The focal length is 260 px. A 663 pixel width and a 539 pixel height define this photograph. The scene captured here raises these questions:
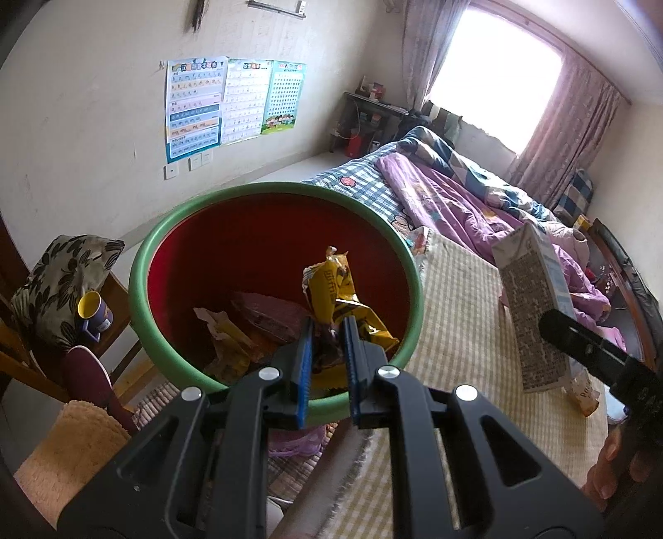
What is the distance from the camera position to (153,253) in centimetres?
16.6

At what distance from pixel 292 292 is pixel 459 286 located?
0.770ft

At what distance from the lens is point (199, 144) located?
126.6 centimetres

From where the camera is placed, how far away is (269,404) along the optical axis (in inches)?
2.71

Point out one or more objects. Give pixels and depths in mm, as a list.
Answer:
- crumpled yellow wrapper (339, 290): 132 mm
- green-rimmed red basin (166, 231): 188 mm

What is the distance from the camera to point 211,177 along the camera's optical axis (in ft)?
4.961

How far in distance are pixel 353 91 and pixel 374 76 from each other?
0.352 m

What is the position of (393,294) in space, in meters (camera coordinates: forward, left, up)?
(0.239, -0.061, -0.033)

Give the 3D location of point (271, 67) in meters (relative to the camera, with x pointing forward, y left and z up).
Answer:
(1.326, 0.400, 1.301)

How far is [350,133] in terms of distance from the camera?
8.692 feet

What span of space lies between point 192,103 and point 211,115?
17.7cm

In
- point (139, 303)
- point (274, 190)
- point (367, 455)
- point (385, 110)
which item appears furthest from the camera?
point (385, 110)

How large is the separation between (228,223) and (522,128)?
3.019m

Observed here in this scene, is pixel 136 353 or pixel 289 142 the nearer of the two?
pixel 136 353

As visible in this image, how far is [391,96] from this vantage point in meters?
2.442

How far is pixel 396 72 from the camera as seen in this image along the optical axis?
87.95 inches

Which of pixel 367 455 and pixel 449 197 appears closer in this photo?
pixel 367 455

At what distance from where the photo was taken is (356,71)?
218.9cm
